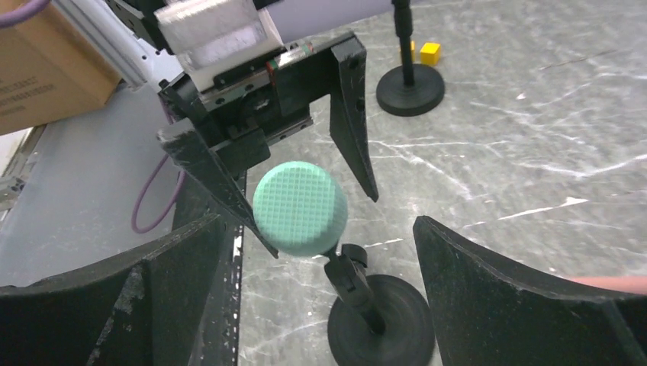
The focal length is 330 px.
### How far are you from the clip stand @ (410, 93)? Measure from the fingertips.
Roughly 42.5 cm.

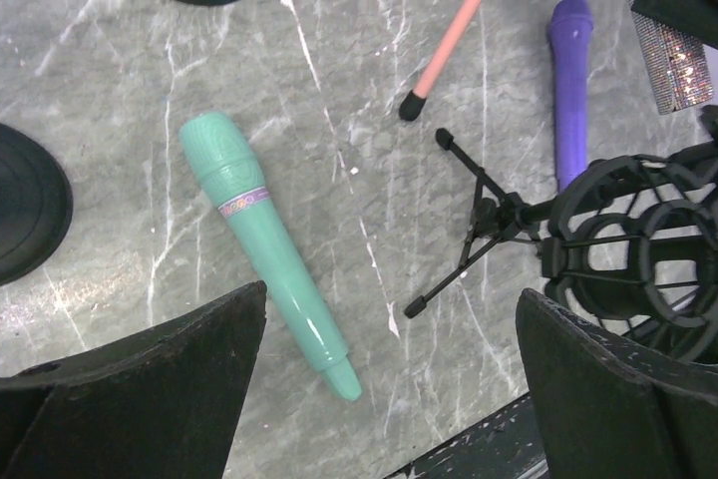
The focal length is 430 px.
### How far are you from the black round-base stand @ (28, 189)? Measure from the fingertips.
Roughly 26.3 cm.

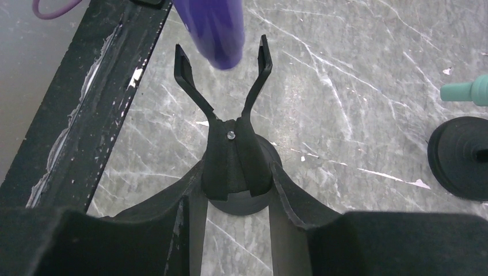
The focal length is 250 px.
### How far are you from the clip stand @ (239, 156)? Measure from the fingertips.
Roughly 3.3 cm.

